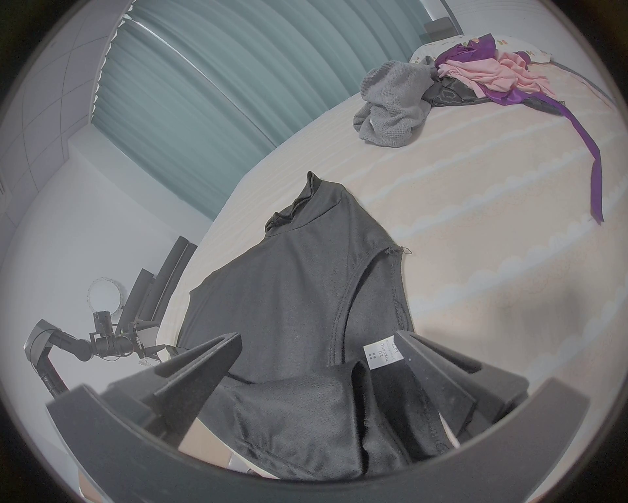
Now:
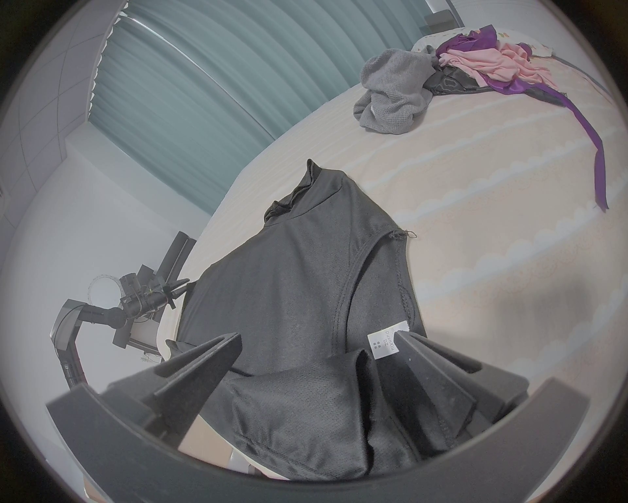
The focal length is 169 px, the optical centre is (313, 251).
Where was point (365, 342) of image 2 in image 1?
[361, 353]
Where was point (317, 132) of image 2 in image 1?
[317, 141]
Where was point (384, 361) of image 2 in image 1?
[378, 372]
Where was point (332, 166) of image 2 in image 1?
[331, 178]
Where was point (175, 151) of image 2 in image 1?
[177, 157]
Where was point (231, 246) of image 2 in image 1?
[232, 255]
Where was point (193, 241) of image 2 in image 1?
[194, 246]
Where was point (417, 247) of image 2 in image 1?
[412, 263]
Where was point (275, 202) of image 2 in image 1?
[276, 214]
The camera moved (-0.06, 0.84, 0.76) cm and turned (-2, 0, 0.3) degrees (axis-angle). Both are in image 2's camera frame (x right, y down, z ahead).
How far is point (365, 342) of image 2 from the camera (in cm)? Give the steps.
Match in image 1: (361, 353)
Lens distortion: too large to triangulate
Estimated depth ≈ 11.9 cm
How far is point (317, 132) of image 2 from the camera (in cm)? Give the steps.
Match in image 1: (317, 141)
Lens distortion: too large to triangulate
Estimated depth ≈ 52.6 cm
